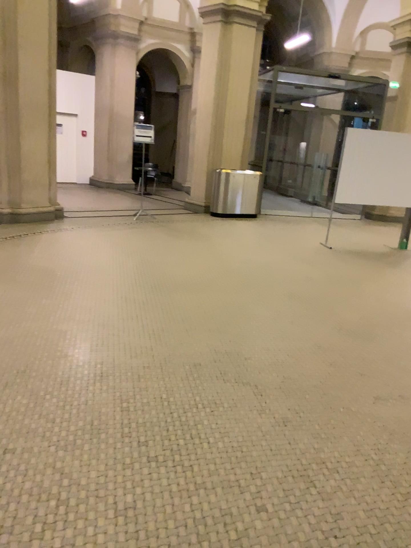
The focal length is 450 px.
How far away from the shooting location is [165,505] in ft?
6.22

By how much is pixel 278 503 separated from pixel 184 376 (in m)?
1.14

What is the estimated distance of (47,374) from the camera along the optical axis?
2.82m

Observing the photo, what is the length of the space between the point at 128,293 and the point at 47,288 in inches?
30.3

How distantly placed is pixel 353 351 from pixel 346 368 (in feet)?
1.15

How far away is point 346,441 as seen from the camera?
2436mm

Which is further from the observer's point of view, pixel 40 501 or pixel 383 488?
pixel 383 488

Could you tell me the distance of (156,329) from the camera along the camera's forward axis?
3623mm

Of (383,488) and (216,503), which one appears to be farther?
(383,488)

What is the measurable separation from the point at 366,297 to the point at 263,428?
9.65 feet

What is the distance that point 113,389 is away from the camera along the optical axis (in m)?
2.72

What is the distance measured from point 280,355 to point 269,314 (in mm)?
825

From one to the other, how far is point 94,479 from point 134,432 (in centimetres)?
38

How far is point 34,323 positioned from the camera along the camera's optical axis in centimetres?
355

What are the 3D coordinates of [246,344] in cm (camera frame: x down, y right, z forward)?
(60, 32, 352)

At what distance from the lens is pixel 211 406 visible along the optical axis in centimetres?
265

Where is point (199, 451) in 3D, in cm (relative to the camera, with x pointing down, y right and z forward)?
(91, -3, 224)

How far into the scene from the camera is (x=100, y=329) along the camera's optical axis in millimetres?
3527

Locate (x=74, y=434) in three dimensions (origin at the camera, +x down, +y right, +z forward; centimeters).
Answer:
(84, -66, 229)

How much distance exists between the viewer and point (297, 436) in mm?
2436
